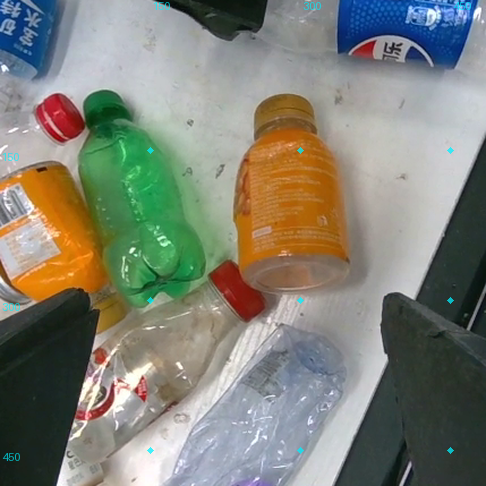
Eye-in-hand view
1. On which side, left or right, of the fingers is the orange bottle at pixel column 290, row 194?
Relative to the end effector, the orange bottle at pixel column 290, row 194 falls on the right.
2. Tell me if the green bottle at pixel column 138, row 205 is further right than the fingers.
No.
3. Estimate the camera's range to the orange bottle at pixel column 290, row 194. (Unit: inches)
From where the picture was taken, the orange bottle at pixel column 290, row 194 is about 10.5 inches away.
